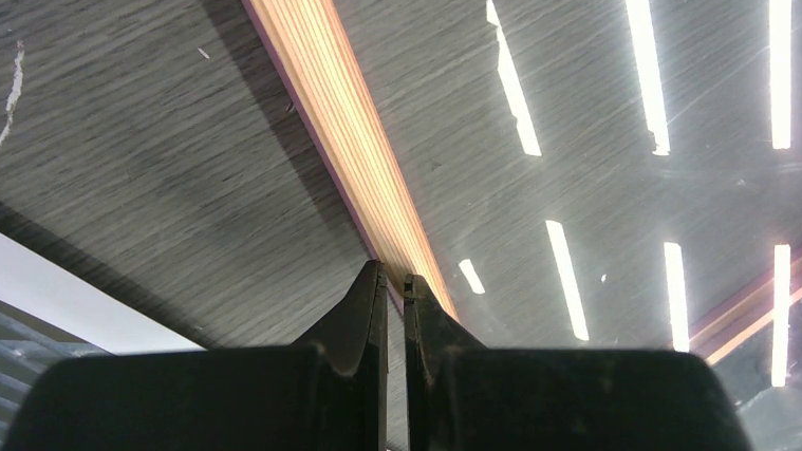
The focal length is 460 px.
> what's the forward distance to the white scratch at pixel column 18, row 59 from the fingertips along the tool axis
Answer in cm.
The white scratch at pixel column 18, row 59: 1.0 cm.
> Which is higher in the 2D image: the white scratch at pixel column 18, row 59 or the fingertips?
In the 2D image, the white scratch at pixel column 18, row 59 appears higher than the fingertips.
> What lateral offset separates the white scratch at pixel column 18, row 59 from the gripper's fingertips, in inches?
Should be 3.2 in to the left.
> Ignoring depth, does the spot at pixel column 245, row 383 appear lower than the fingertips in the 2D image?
Yes.
